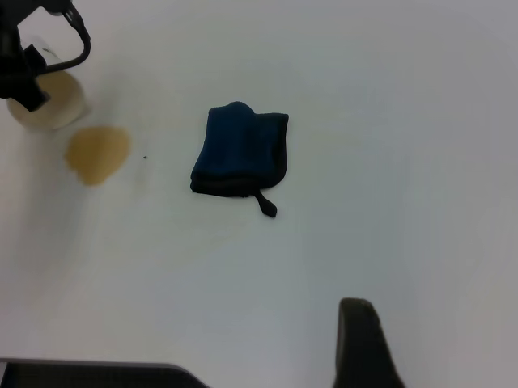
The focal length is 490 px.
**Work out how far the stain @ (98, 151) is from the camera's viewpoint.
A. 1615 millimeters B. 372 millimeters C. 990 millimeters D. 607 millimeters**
D

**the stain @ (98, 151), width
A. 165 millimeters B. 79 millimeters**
B

